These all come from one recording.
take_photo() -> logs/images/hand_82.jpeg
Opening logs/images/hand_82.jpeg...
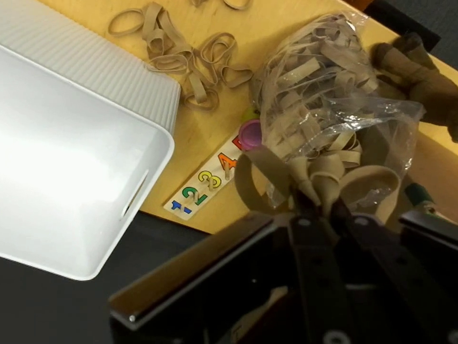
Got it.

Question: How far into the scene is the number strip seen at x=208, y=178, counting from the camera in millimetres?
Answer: 594

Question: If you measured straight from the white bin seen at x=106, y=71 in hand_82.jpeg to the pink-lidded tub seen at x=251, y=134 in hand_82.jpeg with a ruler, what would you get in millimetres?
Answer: 200

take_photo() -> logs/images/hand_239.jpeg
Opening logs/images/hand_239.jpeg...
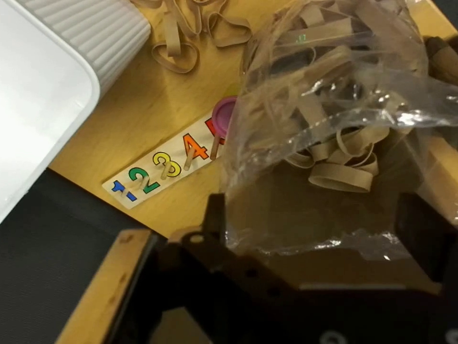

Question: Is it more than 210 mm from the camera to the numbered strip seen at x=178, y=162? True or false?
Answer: true

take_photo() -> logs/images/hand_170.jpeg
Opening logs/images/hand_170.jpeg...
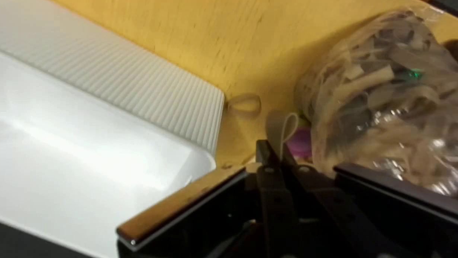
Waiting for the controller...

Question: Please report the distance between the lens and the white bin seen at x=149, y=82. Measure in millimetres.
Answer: 309

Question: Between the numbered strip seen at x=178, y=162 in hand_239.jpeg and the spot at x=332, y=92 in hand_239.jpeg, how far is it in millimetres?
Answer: 311

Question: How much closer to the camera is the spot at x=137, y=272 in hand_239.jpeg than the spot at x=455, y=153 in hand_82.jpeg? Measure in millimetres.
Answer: 474

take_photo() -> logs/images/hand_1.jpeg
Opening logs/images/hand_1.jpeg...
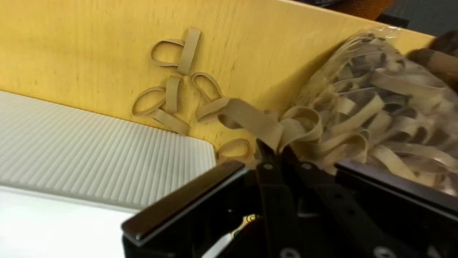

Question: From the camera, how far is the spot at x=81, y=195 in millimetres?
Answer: 212

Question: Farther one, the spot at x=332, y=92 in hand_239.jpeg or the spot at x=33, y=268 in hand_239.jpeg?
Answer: spot at x=33, y=268 in hand_239.jpeg

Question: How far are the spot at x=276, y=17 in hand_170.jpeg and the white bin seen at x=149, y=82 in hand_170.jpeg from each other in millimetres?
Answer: 170

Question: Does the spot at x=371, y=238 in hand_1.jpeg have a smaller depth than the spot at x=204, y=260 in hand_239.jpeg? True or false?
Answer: true

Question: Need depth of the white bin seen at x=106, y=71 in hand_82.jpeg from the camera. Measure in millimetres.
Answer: 404

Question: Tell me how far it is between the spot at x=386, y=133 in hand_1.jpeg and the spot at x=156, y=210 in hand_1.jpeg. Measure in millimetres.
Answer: 199

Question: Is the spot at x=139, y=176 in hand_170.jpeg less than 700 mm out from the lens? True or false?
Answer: true

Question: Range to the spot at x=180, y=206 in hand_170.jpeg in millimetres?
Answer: 97

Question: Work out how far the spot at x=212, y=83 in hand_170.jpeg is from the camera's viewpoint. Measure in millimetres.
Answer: 392

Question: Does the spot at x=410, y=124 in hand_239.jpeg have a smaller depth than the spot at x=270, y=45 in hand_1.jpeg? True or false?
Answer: true

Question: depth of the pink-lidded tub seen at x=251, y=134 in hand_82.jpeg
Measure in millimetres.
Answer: 496

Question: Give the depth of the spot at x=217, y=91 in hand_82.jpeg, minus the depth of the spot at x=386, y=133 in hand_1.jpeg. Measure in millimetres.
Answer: 295

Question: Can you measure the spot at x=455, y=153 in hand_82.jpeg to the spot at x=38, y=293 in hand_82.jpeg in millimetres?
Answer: 698

